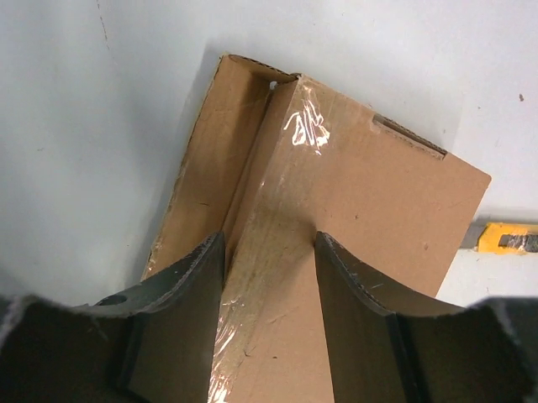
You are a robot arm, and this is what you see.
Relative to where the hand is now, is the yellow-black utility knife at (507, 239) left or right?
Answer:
right
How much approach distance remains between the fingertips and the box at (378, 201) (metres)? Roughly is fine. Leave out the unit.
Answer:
0.02
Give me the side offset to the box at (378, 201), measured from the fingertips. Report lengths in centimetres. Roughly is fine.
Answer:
5 right
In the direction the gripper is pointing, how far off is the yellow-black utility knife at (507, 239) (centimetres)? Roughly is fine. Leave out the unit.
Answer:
4
